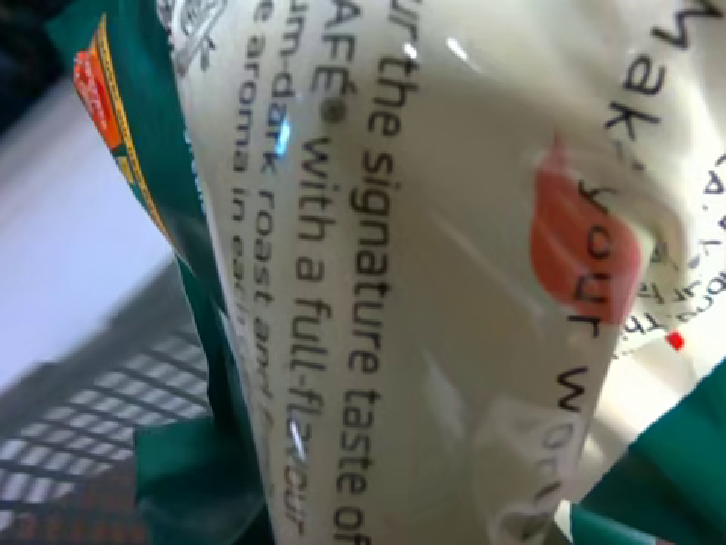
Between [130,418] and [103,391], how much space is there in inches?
1.90

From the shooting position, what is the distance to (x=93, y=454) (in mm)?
543

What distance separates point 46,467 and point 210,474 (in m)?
0.568

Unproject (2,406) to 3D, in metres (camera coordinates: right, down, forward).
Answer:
(-0.336, 0.125, 0.486)

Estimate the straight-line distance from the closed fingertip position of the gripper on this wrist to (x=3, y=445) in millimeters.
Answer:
561

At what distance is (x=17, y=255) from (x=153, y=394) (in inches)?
6.69

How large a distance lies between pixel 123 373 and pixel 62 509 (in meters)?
0.195

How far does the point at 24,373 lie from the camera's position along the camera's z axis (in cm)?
47.2

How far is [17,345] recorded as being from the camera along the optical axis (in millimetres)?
465

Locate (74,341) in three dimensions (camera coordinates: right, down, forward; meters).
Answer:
(-0.254, 0.061, 0.455)

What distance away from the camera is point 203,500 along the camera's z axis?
0.276 feet

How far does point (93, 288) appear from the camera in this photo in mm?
439

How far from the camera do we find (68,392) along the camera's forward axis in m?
0.478

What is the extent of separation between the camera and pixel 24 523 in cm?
51.0

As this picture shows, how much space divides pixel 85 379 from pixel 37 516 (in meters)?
0.171

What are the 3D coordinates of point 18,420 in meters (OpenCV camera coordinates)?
(-0.326, 0.141, 0.493)

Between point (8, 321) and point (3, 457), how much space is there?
0.150 metres

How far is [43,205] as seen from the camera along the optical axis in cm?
43.8

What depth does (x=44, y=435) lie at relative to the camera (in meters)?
0.510
